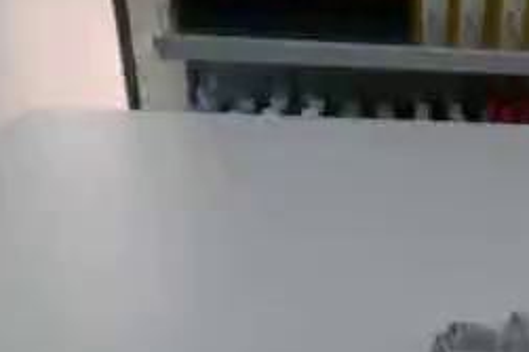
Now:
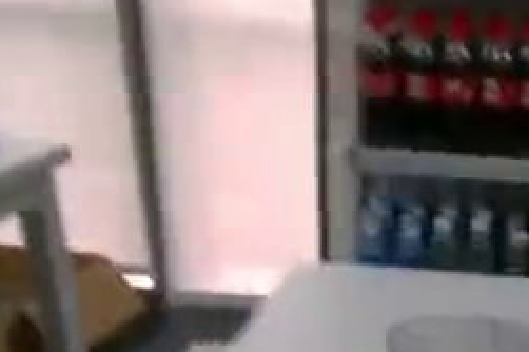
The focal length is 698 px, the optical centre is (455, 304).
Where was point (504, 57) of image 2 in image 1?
out of view
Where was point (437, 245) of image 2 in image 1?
hidden
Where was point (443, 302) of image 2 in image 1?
[192, 136]
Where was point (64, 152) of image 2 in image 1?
out of view
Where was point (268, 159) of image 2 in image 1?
[90, 62]
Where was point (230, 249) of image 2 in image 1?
hidden
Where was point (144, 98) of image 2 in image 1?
out of view
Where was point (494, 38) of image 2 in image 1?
out of view
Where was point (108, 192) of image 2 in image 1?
out of view
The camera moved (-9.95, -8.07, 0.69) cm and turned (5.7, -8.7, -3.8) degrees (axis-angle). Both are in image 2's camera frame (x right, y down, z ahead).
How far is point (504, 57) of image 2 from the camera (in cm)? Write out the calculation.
In image 1: out of view, so can't triangulate
Depth by eye ≈ 125.6 cm
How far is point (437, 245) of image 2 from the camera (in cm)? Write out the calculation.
In image 1: hidden, so can't triangulate
Depth by eye ≈ 136.0 cm
